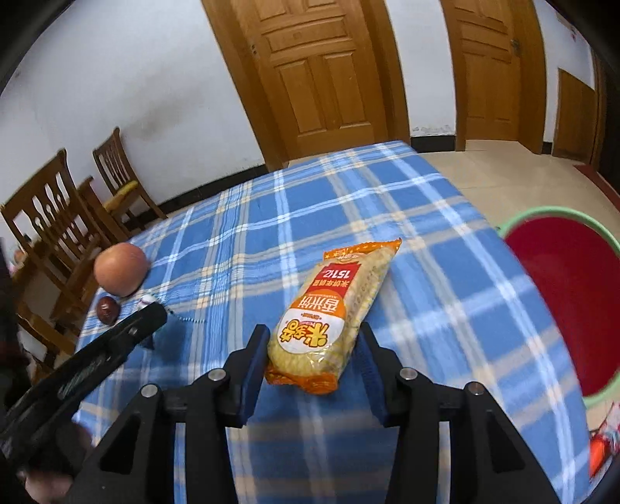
For my lab report, what is the width of the orange snack packet? Answer in a sentence.
=> Side to side, the width of the orange snack packet is about 1.4 in.
What is the depth value of the orange snack packet? Answer in a sentence.
=> In this image, the depth of the orange snack packet is roughly 4.4 in.
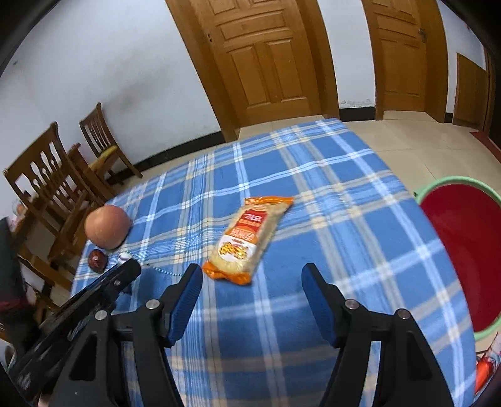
What is the depth value of the orange snack packet? Answer in a sentence.
=> In this image, the depth of the orange snack packet is roughly 6.5 in.
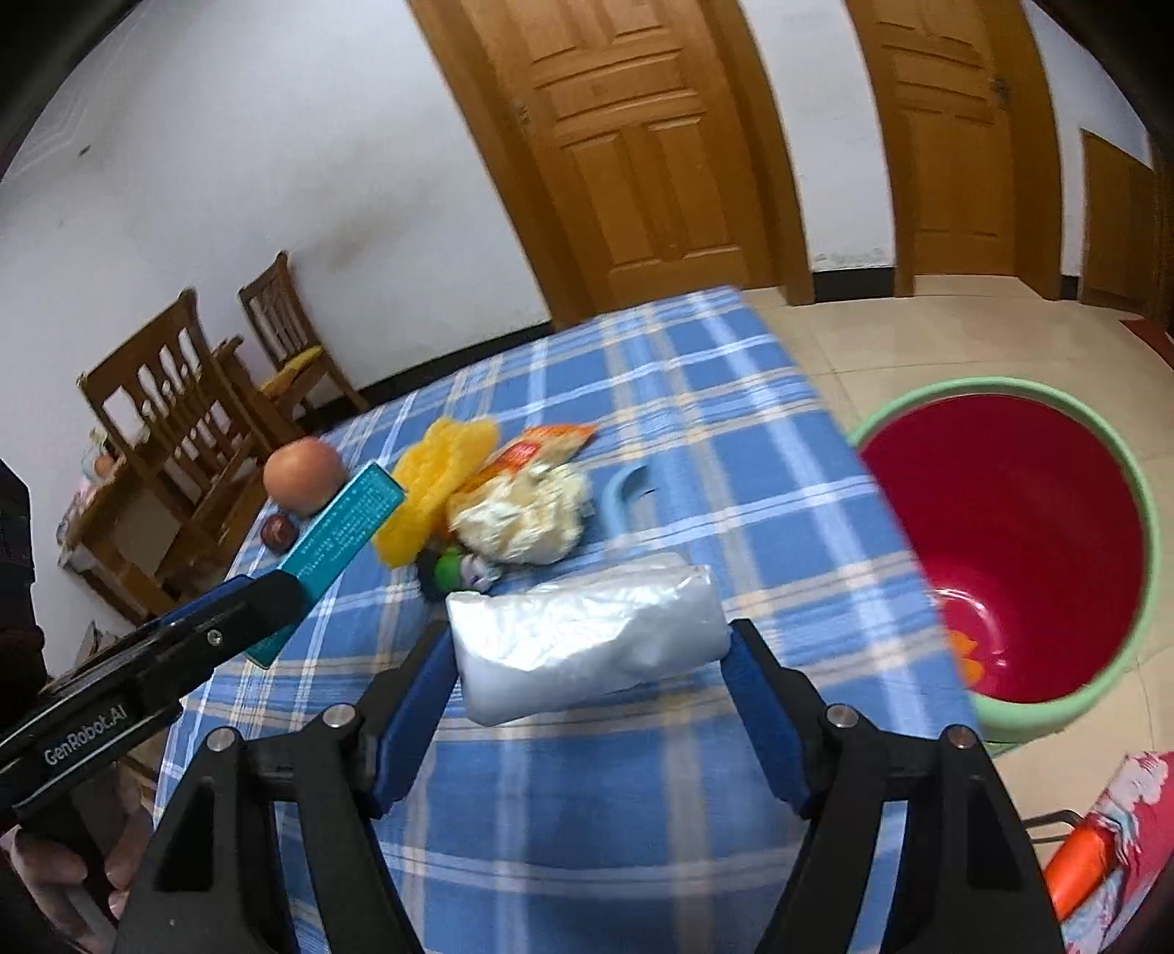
What is the depth value of the light blue handle? Answer in a sentence.
=> In this image, the depth of the light blue handle is roughly 9.2 in.
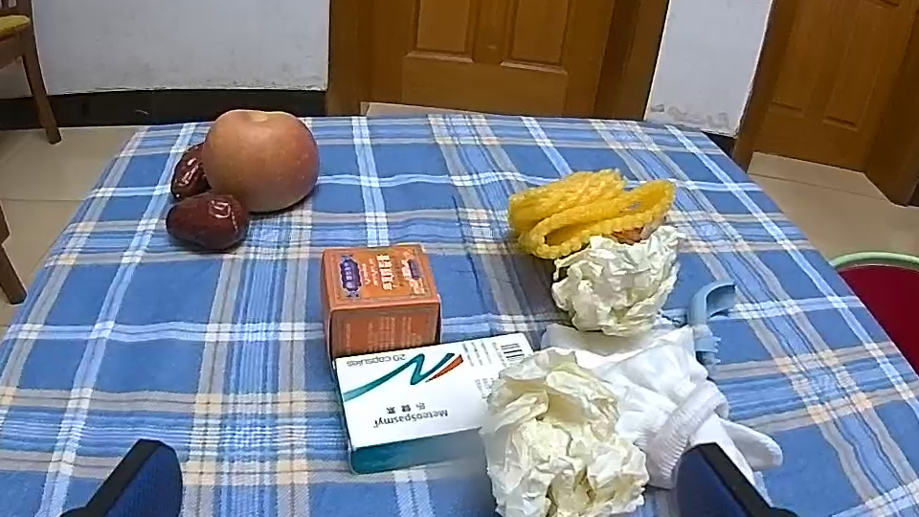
What is the depth value of the apple? Answer in a sentence.
=> In this image, the depth of the apple is roughly 13.5 in.
